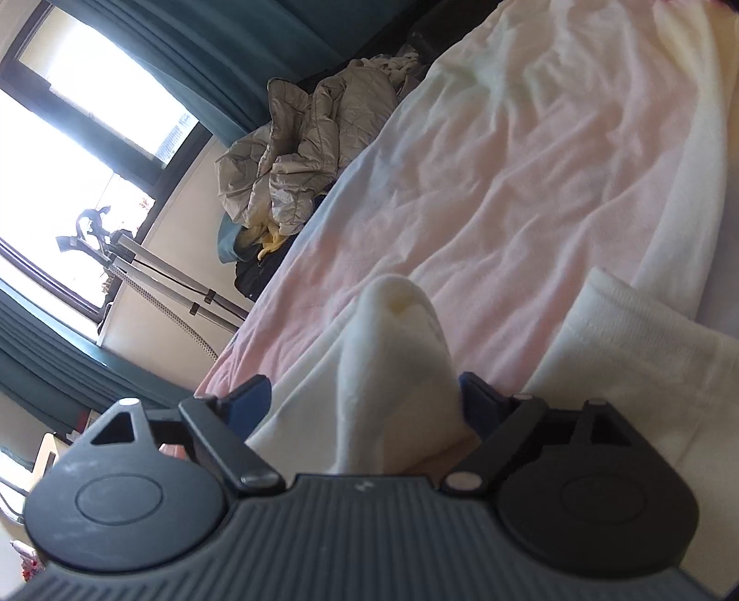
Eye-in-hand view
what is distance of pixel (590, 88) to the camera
Roughly 17.8 centimeters from the viewpoint.

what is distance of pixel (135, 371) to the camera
Roughly 145.6 centimeters from the viewpoint.

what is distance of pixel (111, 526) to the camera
Roughly 3.9 centimeters from the viewpoint.

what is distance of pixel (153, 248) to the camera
Roughly 133.2 centimeters from the viewpoint.

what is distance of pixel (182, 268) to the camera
Roughly 139.3 centimeters from the viewpoint.

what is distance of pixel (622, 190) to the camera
Roughly 14.2 centimeters from the viewpoint.

